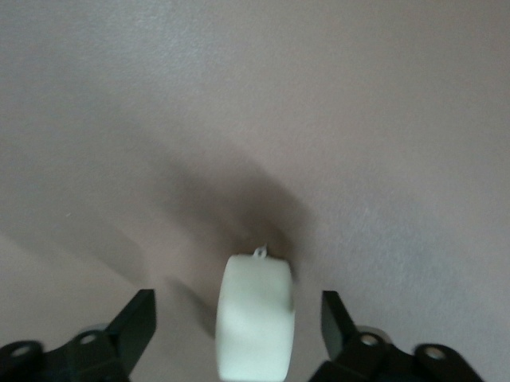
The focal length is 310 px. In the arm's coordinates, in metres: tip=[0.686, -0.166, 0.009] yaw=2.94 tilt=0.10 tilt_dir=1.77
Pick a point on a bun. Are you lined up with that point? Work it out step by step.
Bun: pixel (255, 314)
Going straight down, the gripper lands at: (238, 311)
Error right in the picture ≈ 0.009 m
Error up in the picture ≈ 0.015 m
Picture right, in the arm's axes = (cos(yaw), sin(yaw)) = (cos(2.94), sin(2.94)) = (-0.980, 0.200)
Picture up, in the arm's axes = (-sin(yaw), cos(yaw)) = (-0.200, -0.980)
Move = error right × picture right + error up × picture up = 0.009 × (-0.980, 0.200) + 0.015 × (-0.200, -0.980) = (-0.012, -0.013) m
Goal = tip + move = (0.686, -0.166) + (-0.012, -0.013) = (0.674, -0.179) m
Length of the move = √((-0.012)² + (-0.013)²) = 0.018 m
Lined up (within 0.02 m)? 0.018 < 0.02, so yes
